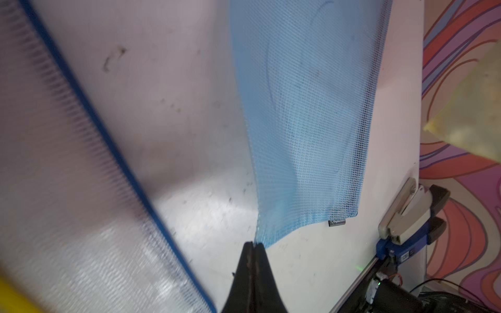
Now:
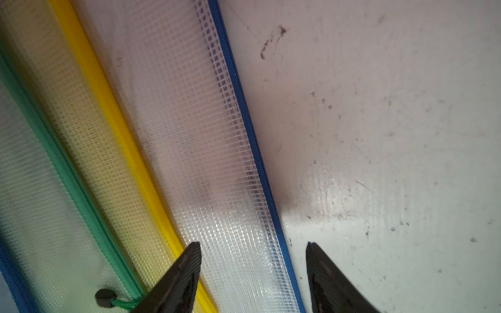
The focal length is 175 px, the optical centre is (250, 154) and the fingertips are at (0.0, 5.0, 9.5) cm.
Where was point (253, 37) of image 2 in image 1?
[92, 52]
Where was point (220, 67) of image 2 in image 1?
[57, 82]
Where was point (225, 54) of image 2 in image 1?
[61, 66]
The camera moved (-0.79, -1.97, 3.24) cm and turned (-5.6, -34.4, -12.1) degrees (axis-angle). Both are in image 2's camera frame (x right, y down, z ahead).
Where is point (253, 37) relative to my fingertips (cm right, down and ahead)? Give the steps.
Match in image 1: (92, 52)
Lens distortion: small, but non-square pixels can throw off triangulation
Depth: about 8.7 cm
Right of the camera: about 0.1 cm
Down from the camera: about -5.4 cm
Offset = (right, down, depth) - fingertips = (0.1, -5.4, 8.7) - (0.0, 5.0, 9.5) = (0.1, -10.4, -0.8) cm
Would the fingertips close on that exact spot? no
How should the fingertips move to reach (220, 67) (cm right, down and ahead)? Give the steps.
Match in image 1: (57, 82)
Lens distortion: small
Without the rotation = (57, 82) rotated by (5.6, 34.4, 12.1) degrees = (218, 67)
Shift in x = 218 - 220 = -2 px, too small to triangulate
Depth: about 9.1 cm
Right of the camera: about -1.6 cm
Down from the camera: about -4.2 cm
Offset = (right, down, depth) - fingertips = (-1.6, -4.2, 9.1) - (0.0, 5.0, 9.5) = (-1.6, -9.2, -0.4) cm
Would the fingertips close on that exact spot? no
